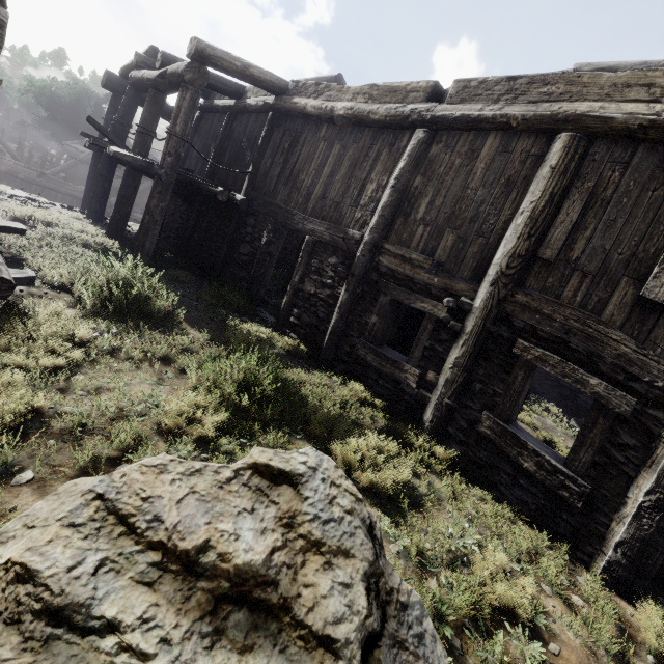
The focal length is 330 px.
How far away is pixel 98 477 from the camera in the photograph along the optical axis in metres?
1.19

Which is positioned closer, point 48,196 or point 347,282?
point 347,282

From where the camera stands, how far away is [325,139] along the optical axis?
754 cm

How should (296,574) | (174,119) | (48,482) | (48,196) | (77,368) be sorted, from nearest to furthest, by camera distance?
(296,574), (48,482), (77,368), (174,119), (48,196)

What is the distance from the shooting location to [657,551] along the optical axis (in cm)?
355

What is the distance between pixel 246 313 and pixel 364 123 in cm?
483

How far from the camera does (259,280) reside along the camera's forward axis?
28.0 ft

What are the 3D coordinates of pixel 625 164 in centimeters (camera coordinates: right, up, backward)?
(360, 206, -407)

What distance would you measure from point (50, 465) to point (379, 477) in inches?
122

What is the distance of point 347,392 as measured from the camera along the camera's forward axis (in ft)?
19.6

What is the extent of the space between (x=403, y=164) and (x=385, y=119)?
3.92 feet

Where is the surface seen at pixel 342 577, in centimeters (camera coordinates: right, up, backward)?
(4, -85, -115)

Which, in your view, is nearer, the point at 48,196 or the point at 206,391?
the point at 206,391

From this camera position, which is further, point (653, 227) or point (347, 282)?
point (347, 282)

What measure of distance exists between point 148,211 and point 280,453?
8.39 meters

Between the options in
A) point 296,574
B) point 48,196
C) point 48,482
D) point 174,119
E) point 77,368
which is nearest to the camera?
point 296,574

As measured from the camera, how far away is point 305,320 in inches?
283

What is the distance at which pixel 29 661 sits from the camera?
81 cm

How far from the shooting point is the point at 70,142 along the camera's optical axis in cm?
3684

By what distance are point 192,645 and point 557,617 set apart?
3.72m

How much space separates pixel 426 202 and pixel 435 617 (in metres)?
5.47

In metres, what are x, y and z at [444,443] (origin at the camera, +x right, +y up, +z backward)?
(1.71, -1.70, -5.05)

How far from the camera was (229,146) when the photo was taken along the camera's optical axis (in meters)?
10.1
